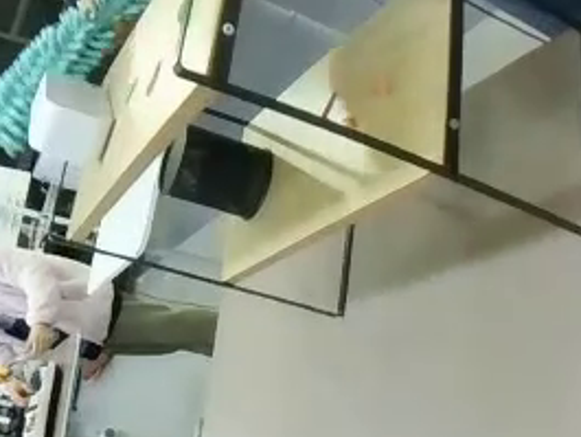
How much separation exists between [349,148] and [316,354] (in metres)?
0.37

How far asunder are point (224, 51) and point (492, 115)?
38.7cm

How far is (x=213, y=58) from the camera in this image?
47.3cm

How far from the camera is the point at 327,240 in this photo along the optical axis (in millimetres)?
1025

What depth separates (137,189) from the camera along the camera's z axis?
212.6 centimetres

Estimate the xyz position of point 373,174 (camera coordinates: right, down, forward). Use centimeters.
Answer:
(6.6, -3.6, 62.7)

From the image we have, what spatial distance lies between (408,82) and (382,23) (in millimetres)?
104

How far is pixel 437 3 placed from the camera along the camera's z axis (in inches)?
24.18

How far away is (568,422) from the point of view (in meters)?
0.57

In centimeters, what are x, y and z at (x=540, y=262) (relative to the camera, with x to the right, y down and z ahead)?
(21.6, 3.4, 66.0)

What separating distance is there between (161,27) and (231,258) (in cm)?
30.2

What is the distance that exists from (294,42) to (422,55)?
2.09 m

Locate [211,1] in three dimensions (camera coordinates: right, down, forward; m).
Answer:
(-0.050, -0.142, 0.498)

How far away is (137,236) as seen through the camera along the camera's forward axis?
2.09m

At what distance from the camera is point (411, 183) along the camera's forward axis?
0.58m

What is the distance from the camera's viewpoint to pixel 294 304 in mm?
1037

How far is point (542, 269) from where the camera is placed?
0.65 m
